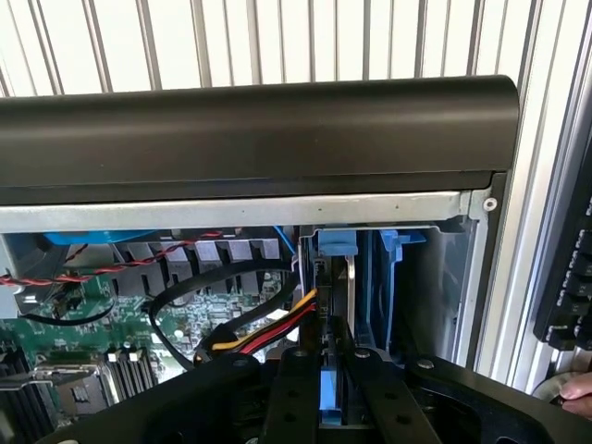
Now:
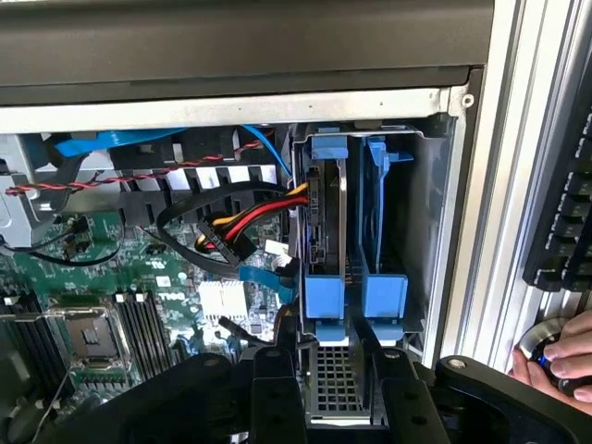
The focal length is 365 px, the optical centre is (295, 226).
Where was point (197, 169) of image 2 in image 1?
[195, 243]
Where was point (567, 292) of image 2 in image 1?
[579, 348]
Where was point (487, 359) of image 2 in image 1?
hidden
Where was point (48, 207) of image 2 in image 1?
[33, 300]
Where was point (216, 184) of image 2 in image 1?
[216, 257]
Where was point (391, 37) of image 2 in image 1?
[408, 141]
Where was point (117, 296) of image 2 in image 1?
[110, 355]
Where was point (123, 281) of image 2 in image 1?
[116, 338]
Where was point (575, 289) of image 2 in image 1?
[589, 348]
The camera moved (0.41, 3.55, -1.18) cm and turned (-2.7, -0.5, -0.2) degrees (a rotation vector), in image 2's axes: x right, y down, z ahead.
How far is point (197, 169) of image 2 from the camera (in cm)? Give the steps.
Same point in image 1: (195, 243)
Lens distortion: small
Without the rotation = (195, 243) rotated by (2.7, 0.5, 0.2) degrees = (198, 225)
Parallax in y = 225 - 169 = 56 px
Pixels from centre = 225 - 226 = -1 px
Depth = (focal length * move down - pixels from centre * move ahead) / parallax = (365 * 3.55 - (-1) * (-1.18)) / 56 = (1295.75 - 1.18) / 56 = 1294.57 / 56 = 23.1 cm
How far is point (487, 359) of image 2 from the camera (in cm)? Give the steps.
Same point in image 1: hidden, so can't triangulate
Estimated depth: about 42.0 cm
